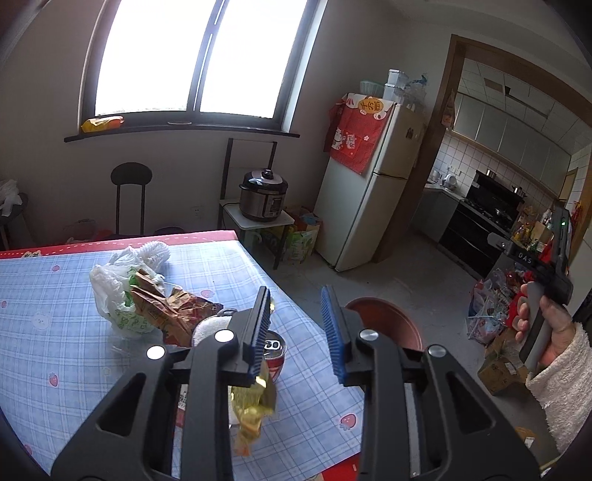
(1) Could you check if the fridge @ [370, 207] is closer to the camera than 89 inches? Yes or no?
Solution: Yes
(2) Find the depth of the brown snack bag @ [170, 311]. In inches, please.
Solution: About 11.0 inches from the camera.
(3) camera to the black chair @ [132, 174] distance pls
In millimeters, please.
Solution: Roughly 898 millimeters.
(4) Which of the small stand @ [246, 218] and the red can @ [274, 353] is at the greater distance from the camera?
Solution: The small stand is the more distant one.
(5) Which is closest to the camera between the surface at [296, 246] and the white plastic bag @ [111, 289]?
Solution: The white plastic bag @ [111, 289] is closer.
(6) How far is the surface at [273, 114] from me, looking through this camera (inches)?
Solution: That's 62.0 inches.
